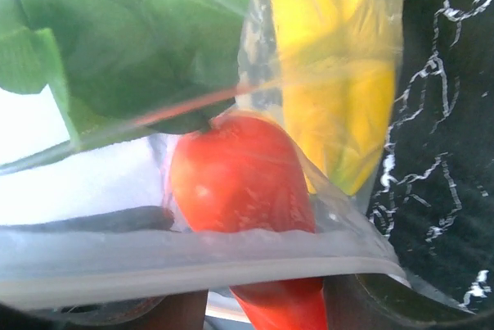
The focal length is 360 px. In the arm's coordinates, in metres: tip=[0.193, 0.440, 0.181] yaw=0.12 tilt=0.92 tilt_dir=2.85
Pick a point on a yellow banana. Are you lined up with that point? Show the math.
Yellow banana: pixel (355, 74)
Where the gripper would land if lowered straight down: (449, 139)
Gap right in the picture ≈ -0.030 m
Gap up in the picture ≈ 0.048 m
Picture right, in the arm's axes = (cos(yaw), sin(yaw)) = (cos(0.12), sin(0.12)) = (0.993, 0.120)
Picture up, in the arm's axes = (-sin(yaw), cos(yaw)) = (-0.120, 0.993)
Move = gap right × picture right + gap up × picture up = -0.030 × (0.993, 0.120) + 0.048 × (-0.120, 0.993) = (-0.036, 0.044) m
Target = tip + move = (0.193, 0.440) + (-0.036, 0.044) = (0.157, 0.484) m
Length of the move = √((-0.036)² + 0.044²) = 0.057 m
Lined up (within 0.02 m)? 0.057 ≥ 0.02, so no
